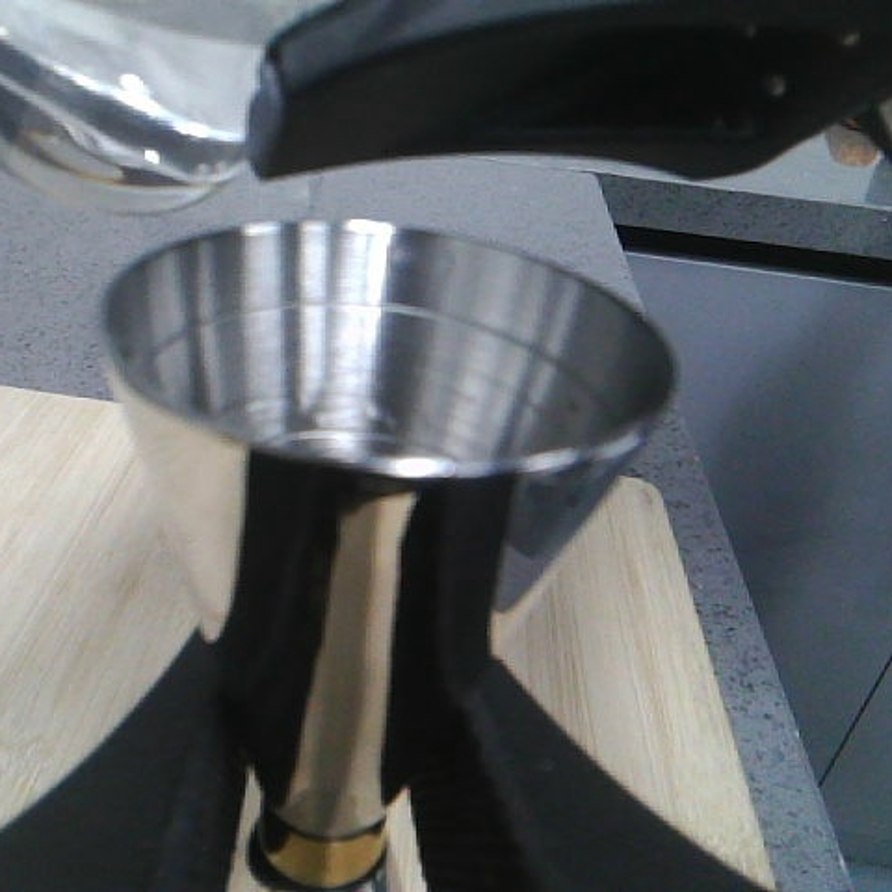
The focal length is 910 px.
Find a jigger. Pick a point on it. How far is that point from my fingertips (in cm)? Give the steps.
Where the fingertips would meet: pixel (334, 669), depth ≈ 11.6 cm
Jigger: pixel (383, 413), depth ≈ 10.0 cm
Forward = object depth − fingertip depth = 10.0 − 11.6 = -1.6 cm
Right of the fingertips ≈ 0.5 cm
Down from the fingertips ≈ -3.2 cm
Distance = √(forward² + right² + down²) = √((-1.6)² + 0.5² + (-3.2)²) = 3.6 cm
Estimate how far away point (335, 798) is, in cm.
9.0
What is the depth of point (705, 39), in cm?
11.4
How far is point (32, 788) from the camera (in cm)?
20.3
